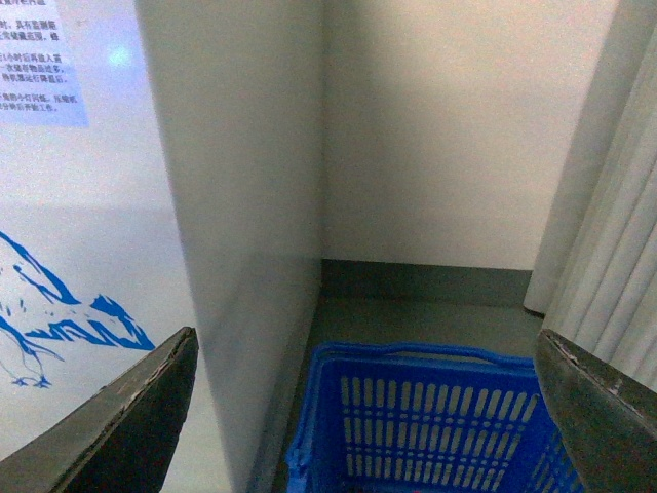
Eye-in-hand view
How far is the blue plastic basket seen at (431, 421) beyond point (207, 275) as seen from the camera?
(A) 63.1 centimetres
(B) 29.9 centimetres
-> B
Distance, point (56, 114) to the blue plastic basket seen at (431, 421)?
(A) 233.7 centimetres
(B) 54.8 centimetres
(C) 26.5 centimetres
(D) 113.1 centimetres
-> B
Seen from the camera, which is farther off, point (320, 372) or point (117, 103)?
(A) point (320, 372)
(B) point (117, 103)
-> A
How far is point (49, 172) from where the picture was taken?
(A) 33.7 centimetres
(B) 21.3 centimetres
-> B
